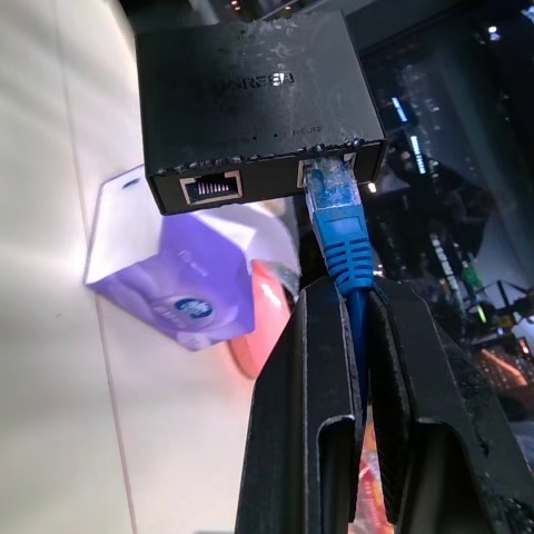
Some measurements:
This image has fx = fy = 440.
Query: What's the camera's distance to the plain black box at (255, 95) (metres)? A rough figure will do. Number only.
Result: 0.12
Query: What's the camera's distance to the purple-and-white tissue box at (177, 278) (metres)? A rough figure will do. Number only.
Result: 0.31
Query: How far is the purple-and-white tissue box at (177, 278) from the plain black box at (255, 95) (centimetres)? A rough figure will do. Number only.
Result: 21
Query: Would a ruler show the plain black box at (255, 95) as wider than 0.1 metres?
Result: nope
